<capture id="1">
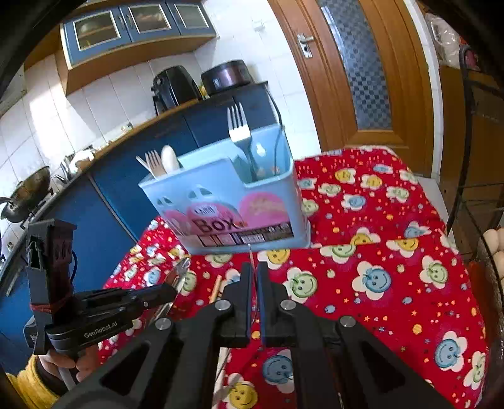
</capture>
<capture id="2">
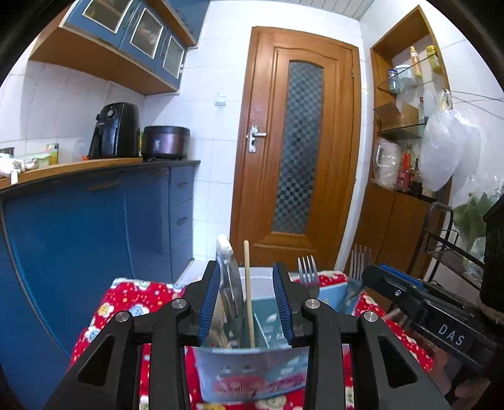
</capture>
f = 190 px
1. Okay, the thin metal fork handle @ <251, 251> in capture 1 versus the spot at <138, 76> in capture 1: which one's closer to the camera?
thin metal fork handle @ <251, 251> in capture 1
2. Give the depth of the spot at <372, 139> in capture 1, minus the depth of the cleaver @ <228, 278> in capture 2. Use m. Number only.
0.857
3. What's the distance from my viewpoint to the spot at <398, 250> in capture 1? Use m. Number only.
0.156
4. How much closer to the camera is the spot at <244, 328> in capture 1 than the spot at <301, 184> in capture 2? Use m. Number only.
1.240
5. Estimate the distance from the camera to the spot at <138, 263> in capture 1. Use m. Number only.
0.320
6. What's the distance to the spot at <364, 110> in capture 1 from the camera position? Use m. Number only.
0.939
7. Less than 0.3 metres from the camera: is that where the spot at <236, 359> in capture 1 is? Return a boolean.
True
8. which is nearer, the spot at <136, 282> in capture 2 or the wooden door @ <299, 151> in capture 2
spot at <136, 282> in capture 2
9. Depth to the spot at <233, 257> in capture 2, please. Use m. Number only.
0.180
